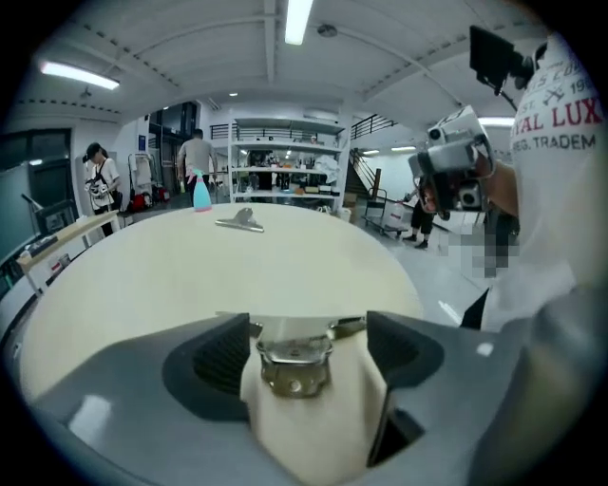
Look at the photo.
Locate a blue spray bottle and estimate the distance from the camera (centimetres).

[201, 193], 52.8cm

